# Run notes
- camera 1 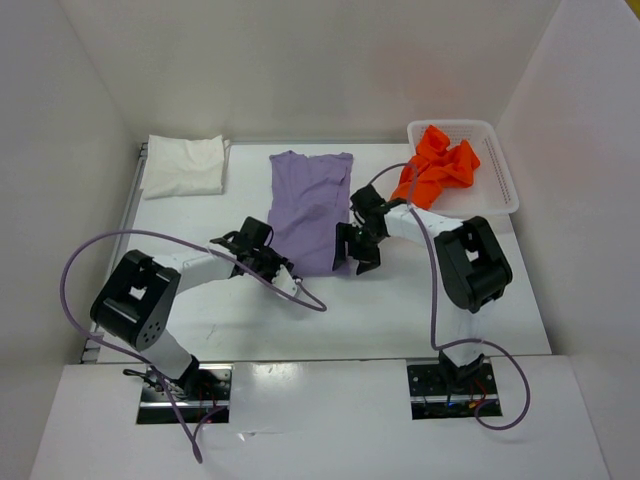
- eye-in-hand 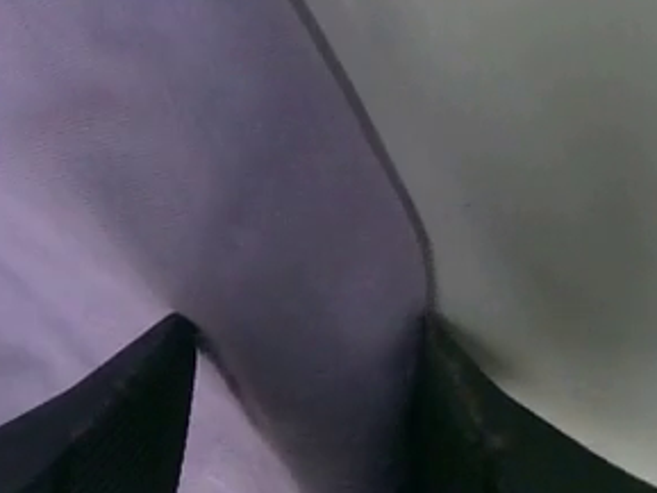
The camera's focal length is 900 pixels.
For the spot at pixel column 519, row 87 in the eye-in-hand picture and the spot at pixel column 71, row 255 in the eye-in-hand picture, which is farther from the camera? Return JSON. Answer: {"estimate": "spot at pixel column 71, row 255 in the eye-in-hand picture"}
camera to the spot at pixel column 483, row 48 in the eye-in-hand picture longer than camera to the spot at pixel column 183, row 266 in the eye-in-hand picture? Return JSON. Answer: {"estimate": false}
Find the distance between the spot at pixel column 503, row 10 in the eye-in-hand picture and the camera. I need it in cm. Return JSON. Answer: {"estimate_cm": 11.4}
